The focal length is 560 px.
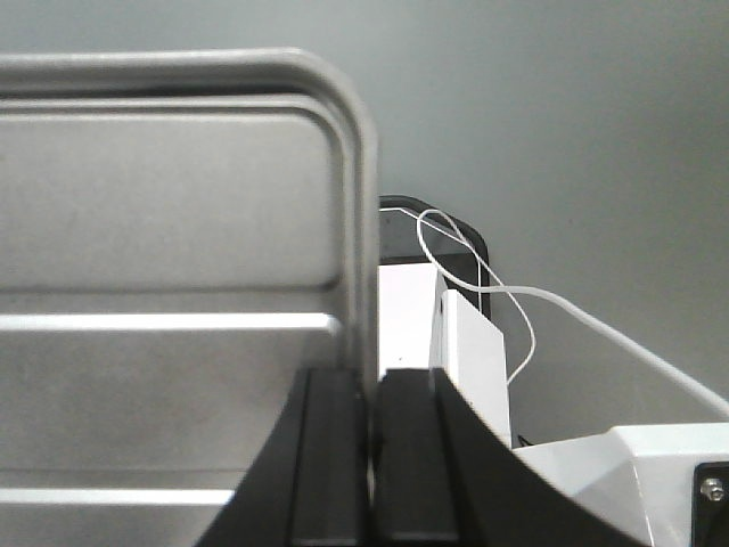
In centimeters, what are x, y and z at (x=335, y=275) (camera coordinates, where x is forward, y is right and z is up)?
(12.1, -0.6, -0.5)

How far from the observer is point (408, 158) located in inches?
41.52

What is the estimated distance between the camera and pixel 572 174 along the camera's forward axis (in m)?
1.033

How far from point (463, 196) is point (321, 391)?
3.196 ft

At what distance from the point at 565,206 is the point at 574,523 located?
104.1cm

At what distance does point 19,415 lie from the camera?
130 millimetres

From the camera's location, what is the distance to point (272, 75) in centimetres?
10.9

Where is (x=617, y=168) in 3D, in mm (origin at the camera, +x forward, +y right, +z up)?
(1025, 464, 157)

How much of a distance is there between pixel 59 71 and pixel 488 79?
987 mm

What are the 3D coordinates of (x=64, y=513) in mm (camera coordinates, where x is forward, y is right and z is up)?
(135, -72, -62)

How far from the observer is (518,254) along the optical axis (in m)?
1.062

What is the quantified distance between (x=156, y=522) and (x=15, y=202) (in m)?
0.080

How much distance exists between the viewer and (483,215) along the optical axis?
1.054 m

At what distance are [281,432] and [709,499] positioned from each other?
0.881 feet

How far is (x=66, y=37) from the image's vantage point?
3.545ft

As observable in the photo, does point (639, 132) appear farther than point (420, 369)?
Yes

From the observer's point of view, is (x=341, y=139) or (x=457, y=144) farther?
(x=457, y=144)

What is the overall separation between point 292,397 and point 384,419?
0.019 metres

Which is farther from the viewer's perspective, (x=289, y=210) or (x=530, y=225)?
(x=530, y=225)

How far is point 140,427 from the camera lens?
0.426 feet

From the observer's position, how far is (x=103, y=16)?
105.7 centimetres
